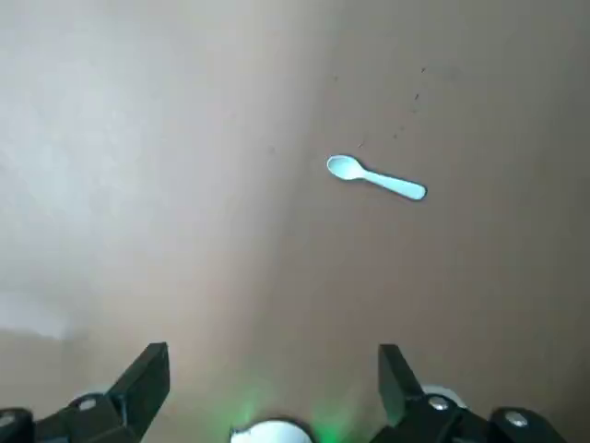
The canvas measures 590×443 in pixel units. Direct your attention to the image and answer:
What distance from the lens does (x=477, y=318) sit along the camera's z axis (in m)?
0.612

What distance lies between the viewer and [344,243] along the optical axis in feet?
1.884

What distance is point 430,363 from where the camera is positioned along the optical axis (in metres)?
0.645

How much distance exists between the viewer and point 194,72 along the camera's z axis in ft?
1.629

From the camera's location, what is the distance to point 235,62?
0.491 metres

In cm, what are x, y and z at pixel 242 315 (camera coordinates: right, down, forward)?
(-9.3, 16.1, 62.4)

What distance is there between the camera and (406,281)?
1.946 ft

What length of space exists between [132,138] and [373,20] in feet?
1.245

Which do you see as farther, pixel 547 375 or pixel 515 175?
pixel 547 375

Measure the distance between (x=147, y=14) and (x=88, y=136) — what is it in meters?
0.194

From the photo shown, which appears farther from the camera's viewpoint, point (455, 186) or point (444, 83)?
point (455, 186)

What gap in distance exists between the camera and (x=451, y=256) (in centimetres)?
57.6

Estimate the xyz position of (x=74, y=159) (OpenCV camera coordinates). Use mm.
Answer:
(-339, -97, 541)

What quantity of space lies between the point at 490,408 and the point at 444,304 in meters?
0.257

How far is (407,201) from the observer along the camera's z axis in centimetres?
54.9

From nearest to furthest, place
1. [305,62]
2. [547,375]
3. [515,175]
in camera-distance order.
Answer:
[305,62]
[515,175]
[547,375]

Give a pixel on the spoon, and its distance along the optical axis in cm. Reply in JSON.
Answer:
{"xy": [376, 178], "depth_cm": 53.8}

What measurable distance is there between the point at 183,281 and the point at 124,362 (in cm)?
21.7
